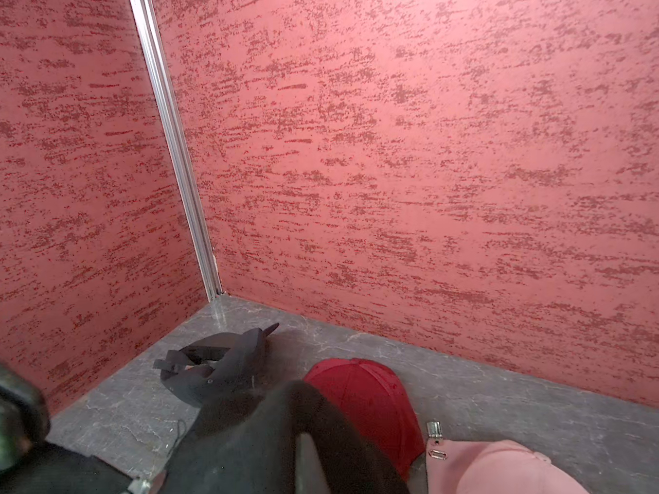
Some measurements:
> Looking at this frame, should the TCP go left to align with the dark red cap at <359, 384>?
No
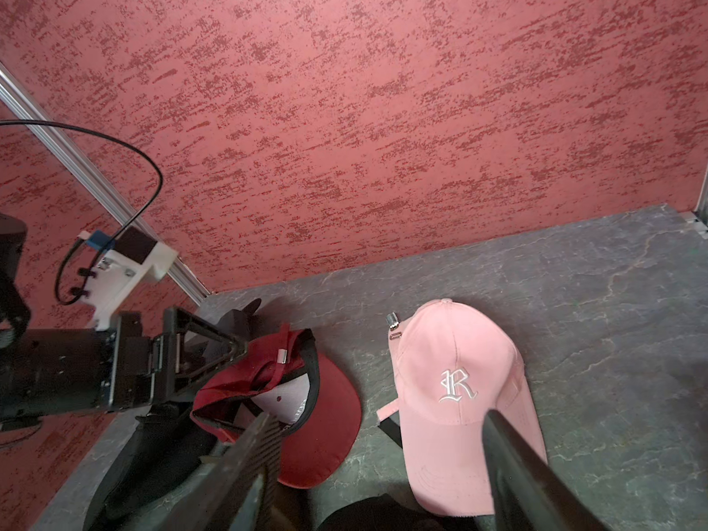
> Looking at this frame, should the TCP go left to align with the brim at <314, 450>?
Yes
